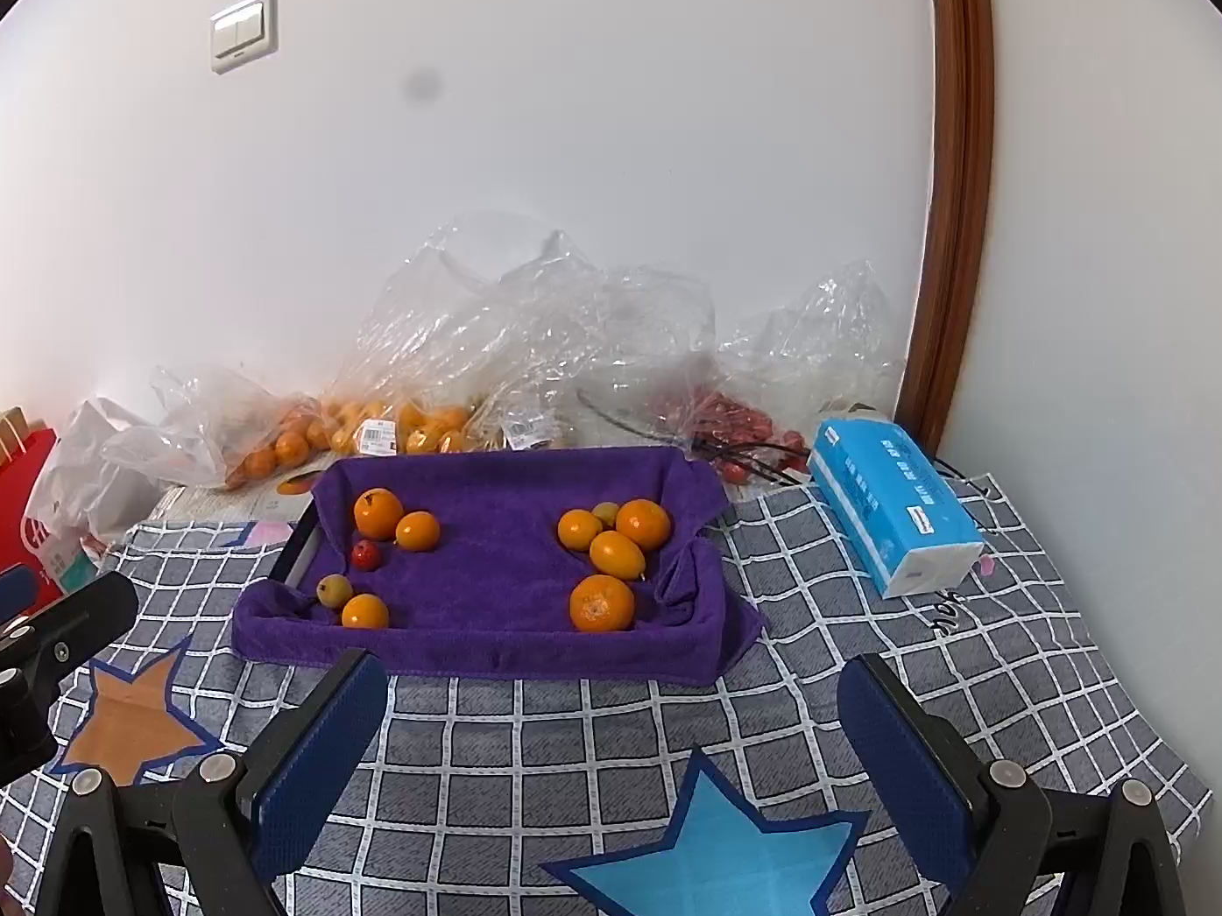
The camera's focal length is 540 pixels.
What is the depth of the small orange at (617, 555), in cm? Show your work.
Physical span ≈ 4.3 cm
Edges: (591, 543), (644, 569)
Apparent span = √((644 − 591)² + (569 − 543)²) = 59 px
Distance = focal length × physical span ÷ apparent span = 540 × 4.3 ÷ 59 = 39.4 cm
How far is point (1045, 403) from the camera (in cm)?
41.6
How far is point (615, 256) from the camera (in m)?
0.53
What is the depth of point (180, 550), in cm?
41.2
